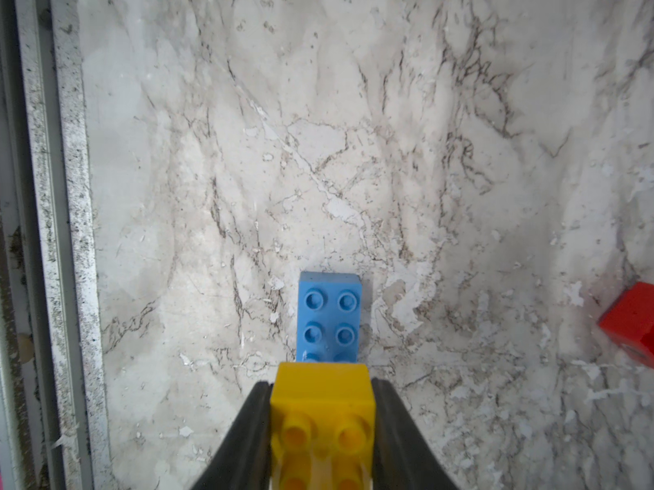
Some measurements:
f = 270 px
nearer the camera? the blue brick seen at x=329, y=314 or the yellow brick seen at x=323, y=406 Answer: the yellow brick
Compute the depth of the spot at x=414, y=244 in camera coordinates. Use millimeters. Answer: 156 mm
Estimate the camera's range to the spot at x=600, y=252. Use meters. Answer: 0.163 m
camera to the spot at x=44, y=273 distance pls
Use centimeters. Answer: 16.1 cm
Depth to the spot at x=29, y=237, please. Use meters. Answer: 0.157 m
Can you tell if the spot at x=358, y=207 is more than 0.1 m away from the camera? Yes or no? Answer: yes
